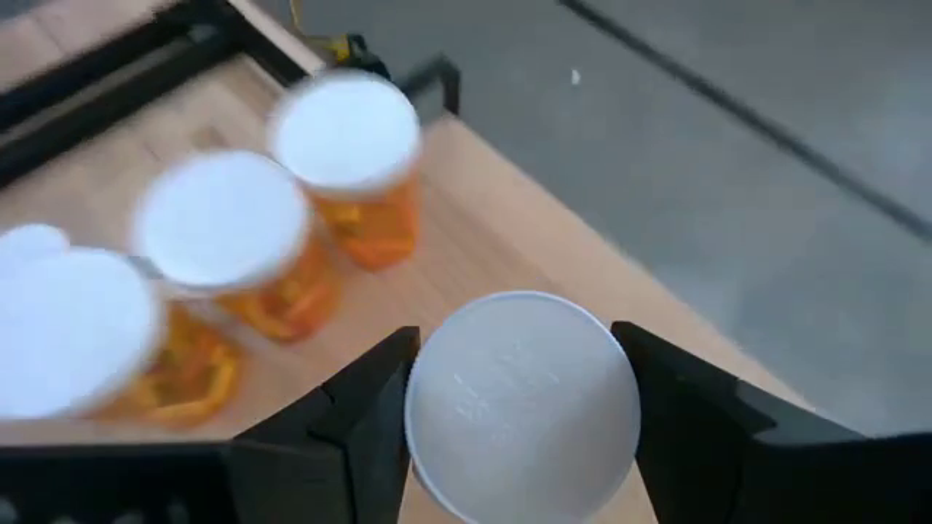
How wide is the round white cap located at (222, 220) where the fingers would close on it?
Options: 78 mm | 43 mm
43 mm
